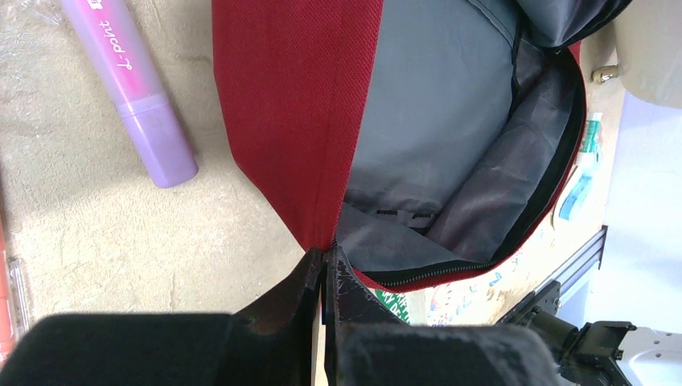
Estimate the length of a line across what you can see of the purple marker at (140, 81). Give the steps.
Actual size ≈ 2.4 cm
Opposite edges: (110, 97), (157, 73)
Size in the image = √((157 - 110)² + (97 - 73)²) = 53 px
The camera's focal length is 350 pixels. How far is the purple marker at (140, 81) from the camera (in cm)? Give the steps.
Distance from the camera = focal length × actual size / size in the image = 350 × 2.4 / 53 = 15.8 cm
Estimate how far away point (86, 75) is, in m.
0.162
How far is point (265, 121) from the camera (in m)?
0.142
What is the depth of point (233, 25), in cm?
14.0
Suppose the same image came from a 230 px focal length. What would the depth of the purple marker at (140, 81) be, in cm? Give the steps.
Distance from the camera = focal length × actual size / size in the image = 230 × 2.4 / 53 = 10.4 cm
